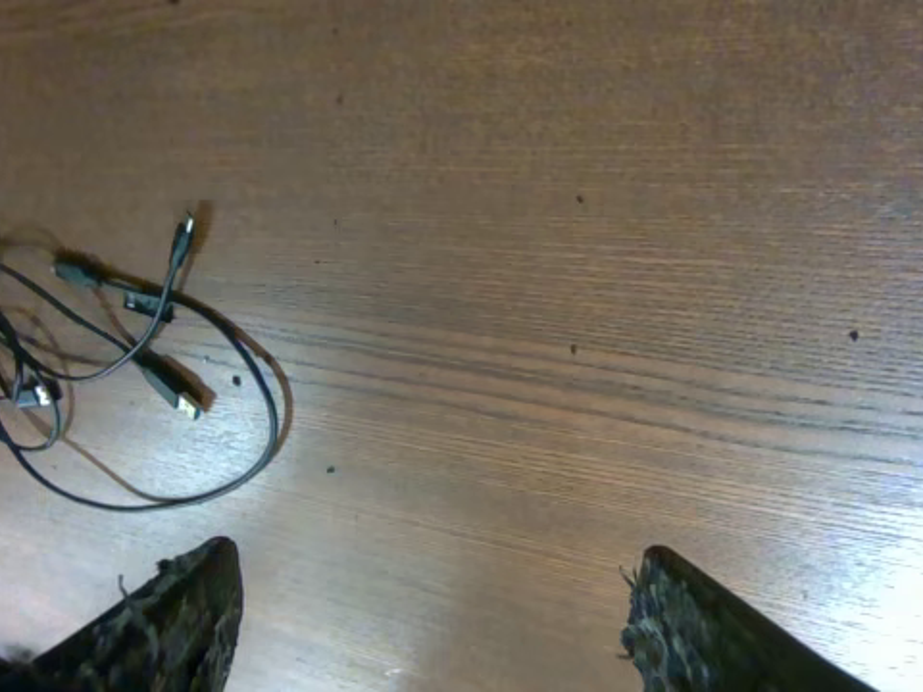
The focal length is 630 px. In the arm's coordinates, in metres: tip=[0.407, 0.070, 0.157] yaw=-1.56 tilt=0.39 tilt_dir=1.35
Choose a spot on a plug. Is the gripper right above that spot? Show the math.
Plug: pixel (162, 371)
Going straight down, the gripper lands at: (607, 304)
Error right in the picture ≈ -0.237 m
Error up in the picture ≈ -0.065 m
Picture right, in the arm's axes = (cos(yaw), sin(yaw)) = (cos(-1.56), sin(-1.56)) = (0.011, -1.000)
Picture up, in the arm's axes = (-sin(yaw), cos(yaw)) = (1.000, 0.011)
Move = error right × picture right + error up × picture up = -0.237 × (0.011, -1.000) + (-0.065) × (1.000, 0.011) = (-0.068, 0.236) m
New position = tip + move = (0.407, 0.070) + (-0.068, 0.236) = (0.339, 0.306) m
Distance to move = √((-0.068)² + 0.236²) = 0.246 m
Lined up (within 0.02 m)? 0.246 ≥ 0.02, so no
